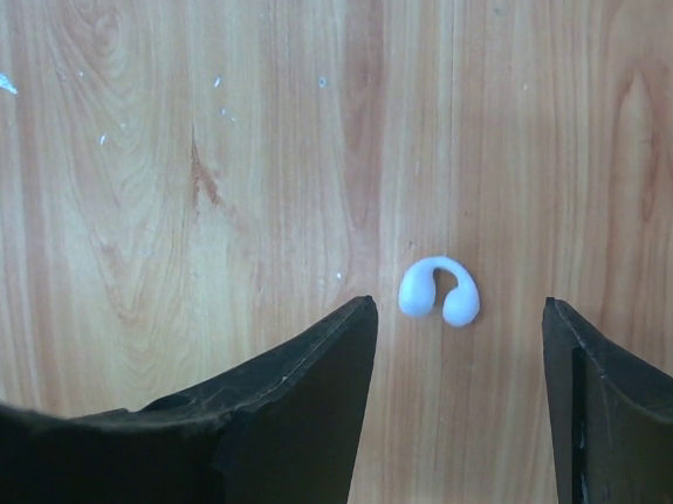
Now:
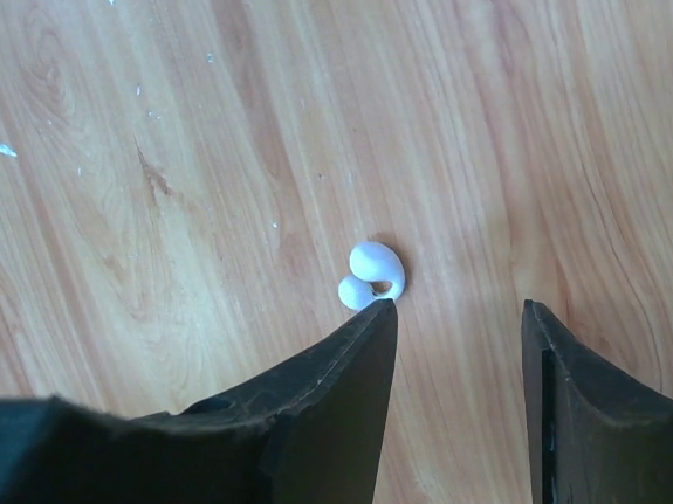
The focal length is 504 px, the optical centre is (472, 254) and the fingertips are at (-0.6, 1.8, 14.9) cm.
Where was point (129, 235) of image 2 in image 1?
[146, 229]
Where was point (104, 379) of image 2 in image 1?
[51, 373]
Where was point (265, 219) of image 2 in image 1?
[329, 266]
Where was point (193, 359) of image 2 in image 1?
[185, 381]
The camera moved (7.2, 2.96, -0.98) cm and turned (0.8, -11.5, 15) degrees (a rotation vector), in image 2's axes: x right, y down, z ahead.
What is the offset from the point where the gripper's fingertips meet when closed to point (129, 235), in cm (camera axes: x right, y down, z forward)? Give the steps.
In image 1: (146, 229)
Lens distortion: small
With the camera's turn undone = (146, 229) rotated by (-0.8, 11.5, -15) degrees = (278, 303)
Shift in x = 278 - 129 = 149 px
Pixels from centre = 278 - 472 = -194 px
Depth = (focal length * move right - pixels from centre * move ahead) / shift = (504 * 7.2 - (-194) * (-0.98)) / 149 = (3628.8 - 190.12) / 149 = 3438.68 / 149 = 23.1 cm
Right of the camera ≈ -15.9 cm
Down from the camera ≈ -0.9 cm
From the fingertips = (right, down, depth) - fingertips = (-15.9, -0.9, 23.1) - (-0.6, 1.8, 14.9) = (-15.3, -2.7, 8.2) cm
Between the fingers? no
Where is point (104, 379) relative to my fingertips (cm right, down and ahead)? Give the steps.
In image 1: (51, 373)
Lens distortion: small
With the camera's turn undone = (51, 373) rotated by (-0.8, 11.5, -15) degrees = (236, 446)
Shift in x = 236 - 104 = 132 px
Pixels from centre = 236 - 472 = -236 px
Depth = (focal length * move right - pixels from centre * move ahead) / shift = (504 * 7.2 - (-236) * (-0.98)) / 132 = (3628.8 - 231.28) / 132 = 3397.52 / 132 = 25.7 cm
Right of the camera ≈ -19.0 cm
Down from the camera ≈ 6.5 cm
From the fingertips = (right, down, depth) - fingertips = (-19.0, 6.5, 25.7) - (-0.6, 1.8, 14.9) = (-18.4, 4.7, 10.8) cm
Between the fingers? no
